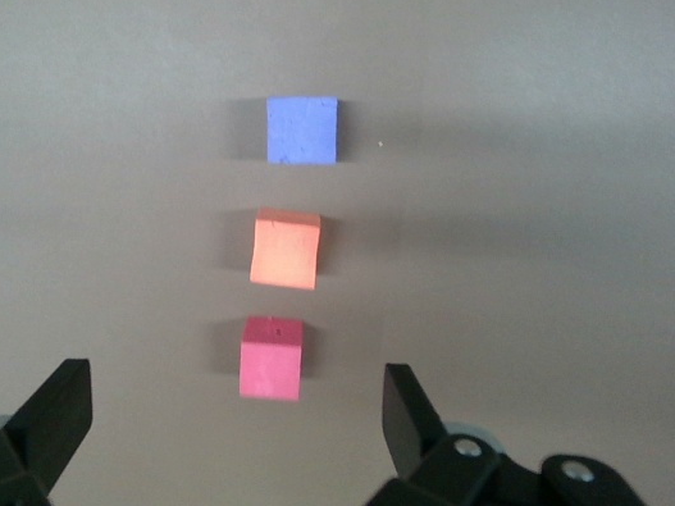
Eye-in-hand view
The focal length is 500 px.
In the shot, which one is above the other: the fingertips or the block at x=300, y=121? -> In the shot, the block at x=300, y=121 is above the fingertips.
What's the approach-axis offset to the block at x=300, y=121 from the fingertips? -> 11.3 in or so.
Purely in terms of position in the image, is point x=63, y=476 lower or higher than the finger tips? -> Point x=63, y=476 is lower in the image.
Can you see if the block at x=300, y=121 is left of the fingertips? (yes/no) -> No.
